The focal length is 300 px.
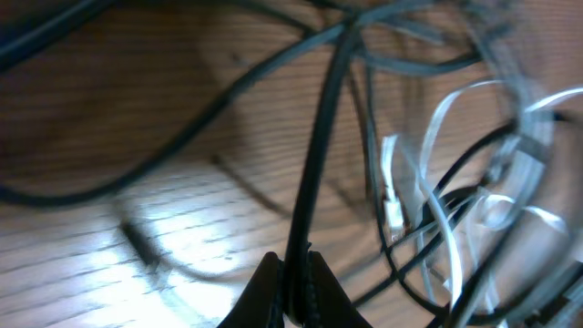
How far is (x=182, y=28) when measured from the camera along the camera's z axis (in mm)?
105

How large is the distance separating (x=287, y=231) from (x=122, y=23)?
110mm

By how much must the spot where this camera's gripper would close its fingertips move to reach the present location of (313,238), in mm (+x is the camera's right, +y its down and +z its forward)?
(11, 5, 61)

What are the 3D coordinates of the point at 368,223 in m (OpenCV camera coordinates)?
(0.045, 0.035, 0.177)

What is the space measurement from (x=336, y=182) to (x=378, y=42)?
75mm

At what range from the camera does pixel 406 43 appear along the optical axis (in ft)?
0.526

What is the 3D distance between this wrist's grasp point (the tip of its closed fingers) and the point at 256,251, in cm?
5.2

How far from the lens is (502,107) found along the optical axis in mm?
222

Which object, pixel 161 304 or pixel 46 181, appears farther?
pixel 161 304

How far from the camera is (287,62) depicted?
5.04 inches

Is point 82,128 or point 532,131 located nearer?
point 82,128

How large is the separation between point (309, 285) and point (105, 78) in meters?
0.091

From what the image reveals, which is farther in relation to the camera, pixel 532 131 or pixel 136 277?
pixel 532 131

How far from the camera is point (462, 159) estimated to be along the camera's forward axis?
8.26 inches

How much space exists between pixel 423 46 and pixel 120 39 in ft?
0.497

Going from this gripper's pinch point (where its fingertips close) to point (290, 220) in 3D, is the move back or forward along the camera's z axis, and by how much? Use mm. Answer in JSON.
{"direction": "forward", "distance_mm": 54}

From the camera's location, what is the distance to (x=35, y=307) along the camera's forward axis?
0.102 m

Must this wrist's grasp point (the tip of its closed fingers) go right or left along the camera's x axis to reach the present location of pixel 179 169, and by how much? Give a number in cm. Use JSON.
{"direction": "left", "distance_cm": 4.4}

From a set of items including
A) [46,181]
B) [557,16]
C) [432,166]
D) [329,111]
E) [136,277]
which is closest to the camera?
[46,181]

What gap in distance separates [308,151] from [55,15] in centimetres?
10.4

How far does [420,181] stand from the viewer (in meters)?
0.190

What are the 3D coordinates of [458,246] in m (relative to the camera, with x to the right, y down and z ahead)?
(0.126, 0.063, 0.225)

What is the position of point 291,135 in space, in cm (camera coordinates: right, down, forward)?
(-0.1, -1.4, 13.8)

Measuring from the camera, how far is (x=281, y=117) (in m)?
0.133

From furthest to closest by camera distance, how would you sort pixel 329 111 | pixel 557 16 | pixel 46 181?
pixel 557 16
pixel 329 111
pixel 46 181

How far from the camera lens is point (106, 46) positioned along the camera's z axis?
9.5cm

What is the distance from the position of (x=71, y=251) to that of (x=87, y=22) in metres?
0.078
